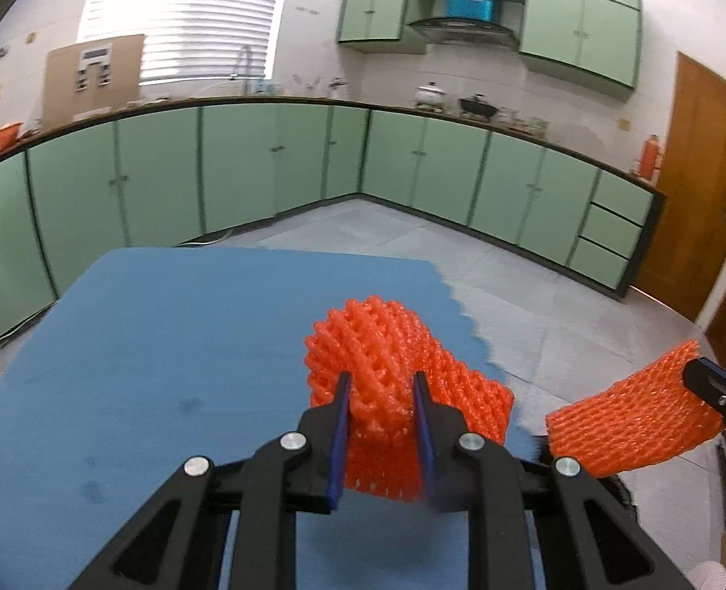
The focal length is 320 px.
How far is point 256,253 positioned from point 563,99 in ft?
8.25

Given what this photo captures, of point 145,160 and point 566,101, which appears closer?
point 145,160

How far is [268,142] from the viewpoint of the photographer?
1.60m

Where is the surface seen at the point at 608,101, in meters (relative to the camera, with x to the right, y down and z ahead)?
(1.763, -1.462, 1.496)

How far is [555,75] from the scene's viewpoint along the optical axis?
1.59 m

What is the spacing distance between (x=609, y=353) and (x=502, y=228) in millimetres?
1092

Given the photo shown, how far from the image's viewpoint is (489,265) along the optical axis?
5.667 ft

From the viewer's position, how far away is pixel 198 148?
129.7 centimetres

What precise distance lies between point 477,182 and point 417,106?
836 mm

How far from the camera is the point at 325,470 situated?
6.8 centimetres

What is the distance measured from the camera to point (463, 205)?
6.728 feet

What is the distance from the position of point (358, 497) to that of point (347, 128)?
7.627 feet

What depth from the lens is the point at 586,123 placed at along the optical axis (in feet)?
5.53

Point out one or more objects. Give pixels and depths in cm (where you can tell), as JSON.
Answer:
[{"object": "curled orange foam net", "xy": [381, 349]}, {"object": "blue mat", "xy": [183, 339], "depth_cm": 27.8}]

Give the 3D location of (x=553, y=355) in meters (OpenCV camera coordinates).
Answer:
(0.767, 0.240, 1.109)

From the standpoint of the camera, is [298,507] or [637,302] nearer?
[298,507]

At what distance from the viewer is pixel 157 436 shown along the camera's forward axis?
7.32 inches

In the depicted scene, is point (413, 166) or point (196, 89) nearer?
point (196, 89)
